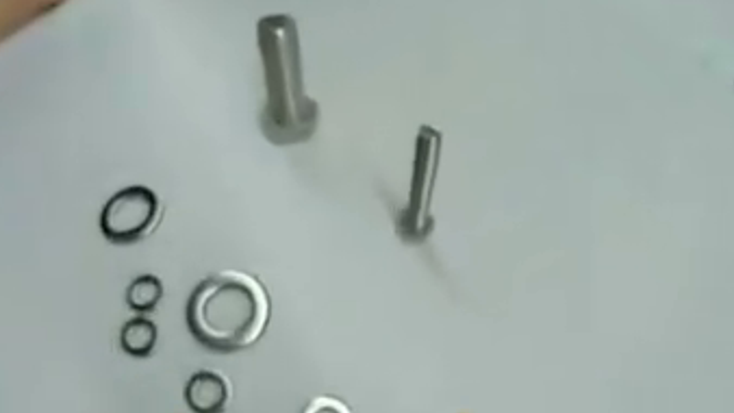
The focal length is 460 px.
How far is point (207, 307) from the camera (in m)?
0.194
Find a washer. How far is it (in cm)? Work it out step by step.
Location: (246, 333)
Endpoints: (187, 310), (270, 310)
Size in the image = 270 - 187 = 83 px
Real size ≈ 3.6 cm
Depth = focal length * real size / size in the image = 460 * 3.6 / 83 = 20.0 cm
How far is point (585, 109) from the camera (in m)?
0.245
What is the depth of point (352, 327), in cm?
18.3
